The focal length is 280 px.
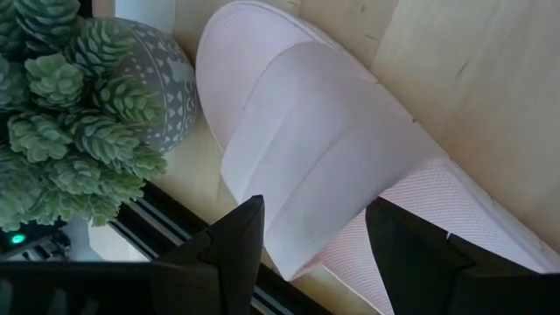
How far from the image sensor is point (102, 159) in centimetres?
12.8

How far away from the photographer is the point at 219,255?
0.069m

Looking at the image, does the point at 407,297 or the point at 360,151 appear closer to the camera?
the point at 407,297

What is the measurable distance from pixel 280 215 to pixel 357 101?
2.40 inches

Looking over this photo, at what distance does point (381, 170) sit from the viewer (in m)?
0.104

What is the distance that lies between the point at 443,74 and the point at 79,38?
0.162 meters

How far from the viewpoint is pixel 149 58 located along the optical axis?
0.536 feet

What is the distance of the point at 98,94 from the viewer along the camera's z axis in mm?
129

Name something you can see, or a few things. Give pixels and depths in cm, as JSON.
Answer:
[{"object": "potted succulent", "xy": [79, 114], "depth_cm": 12.5}, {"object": "pale pink slide", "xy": [332, 149], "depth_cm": 11.4}, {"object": "wide strap", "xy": [306, 131], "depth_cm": 12.1}]

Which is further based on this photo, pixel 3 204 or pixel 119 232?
pixel 119 232

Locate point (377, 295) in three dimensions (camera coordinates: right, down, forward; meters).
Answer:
(0.051, 0.073, 0.152)

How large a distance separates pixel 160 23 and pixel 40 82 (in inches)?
4.75

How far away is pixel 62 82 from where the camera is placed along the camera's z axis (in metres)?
0.110

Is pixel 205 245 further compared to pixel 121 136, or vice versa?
pixel 121 136

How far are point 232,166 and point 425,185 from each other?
9.5 centimetres

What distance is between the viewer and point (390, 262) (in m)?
0.086

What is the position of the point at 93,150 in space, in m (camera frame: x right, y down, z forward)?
(-0.085, -0.004, 0.126)

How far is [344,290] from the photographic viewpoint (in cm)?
19.3
